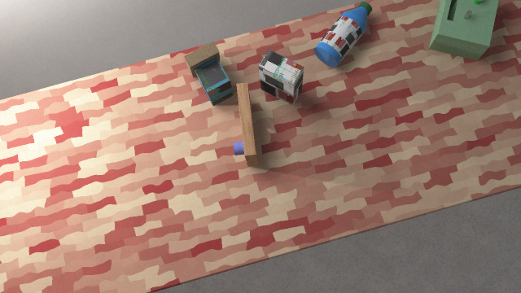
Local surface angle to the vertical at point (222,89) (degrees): 0
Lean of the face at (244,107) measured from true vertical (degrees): 90
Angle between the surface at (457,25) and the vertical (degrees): 90
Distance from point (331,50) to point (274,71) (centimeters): 15
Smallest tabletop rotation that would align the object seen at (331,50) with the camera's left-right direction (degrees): 52
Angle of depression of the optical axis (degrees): 74
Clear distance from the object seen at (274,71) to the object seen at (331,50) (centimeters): 8
